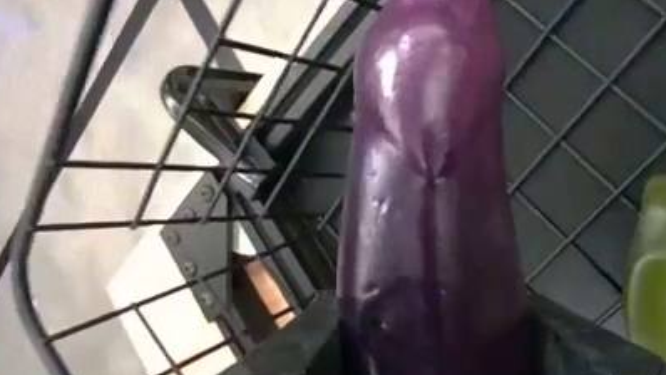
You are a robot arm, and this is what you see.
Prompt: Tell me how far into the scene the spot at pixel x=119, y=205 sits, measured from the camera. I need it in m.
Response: 1.892 m

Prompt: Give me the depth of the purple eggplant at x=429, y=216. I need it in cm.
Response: 8.0 cm

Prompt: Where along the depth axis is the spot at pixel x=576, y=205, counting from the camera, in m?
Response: 0.188 m

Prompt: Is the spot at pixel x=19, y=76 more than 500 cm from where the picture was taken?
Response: no

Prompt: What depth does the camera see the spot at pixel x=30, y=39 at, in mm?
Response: 2150 mm

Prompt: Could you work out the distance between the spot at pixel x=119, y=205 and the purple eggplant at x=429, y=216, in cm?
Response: 195.2 cm

